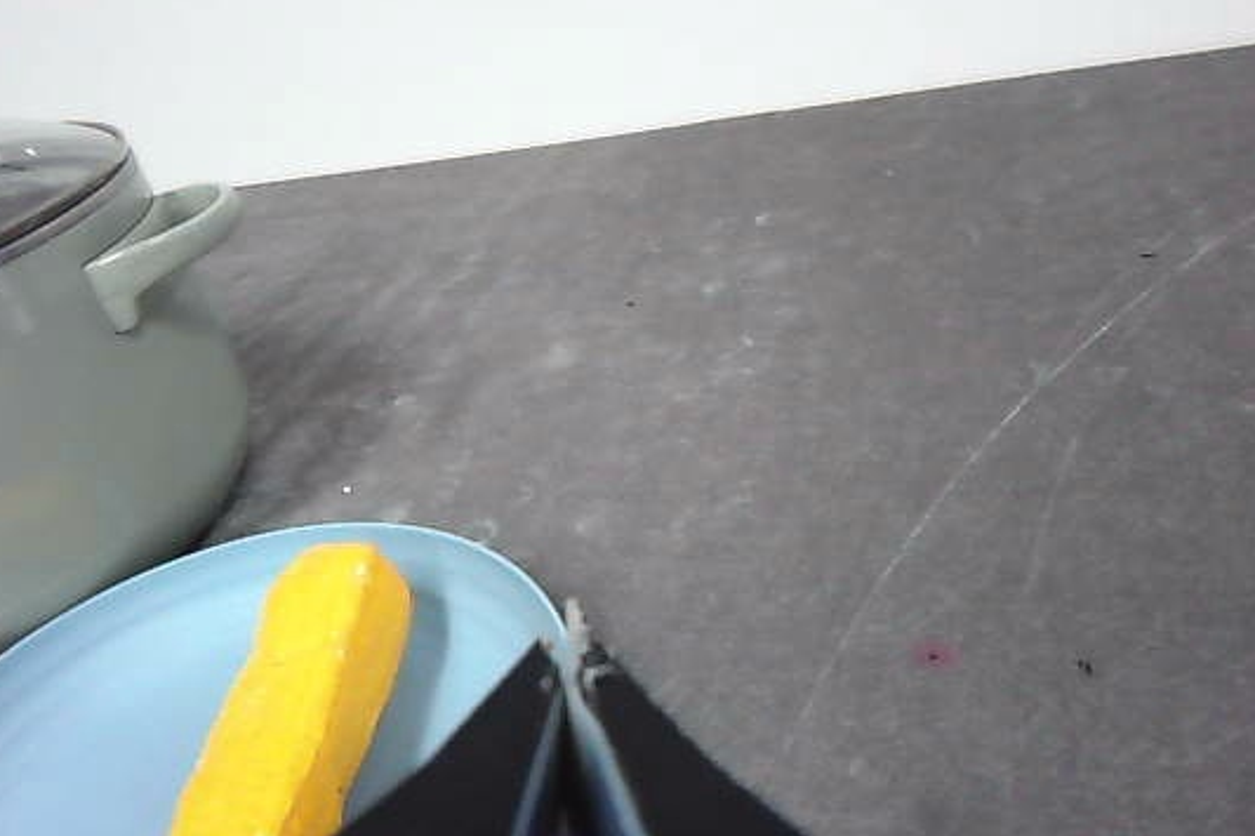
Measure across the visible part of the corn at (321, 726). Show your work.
Actual span ~ 4.0 cm
Edge pixels: (230, 688), (371, 748)
Span in pixels = sqrt((371 - 230)**2 + (748 - 688)**2) = 153 px
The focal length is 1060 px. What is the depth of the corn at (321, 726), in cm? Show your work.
Depth = focal length * actual span / span in pixels = 1060 * 4.0 / 153 = 27.7 cm
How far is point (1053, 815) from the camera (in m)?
0.241
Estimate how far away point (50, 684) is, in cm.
33.1
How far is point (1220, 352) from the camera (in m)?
0.377
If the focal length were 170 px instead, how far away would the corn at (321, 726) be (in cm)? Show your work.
Depth = focal length * actual span / span in pixels = 170 * 4.0 / 153 = 4.4 cm
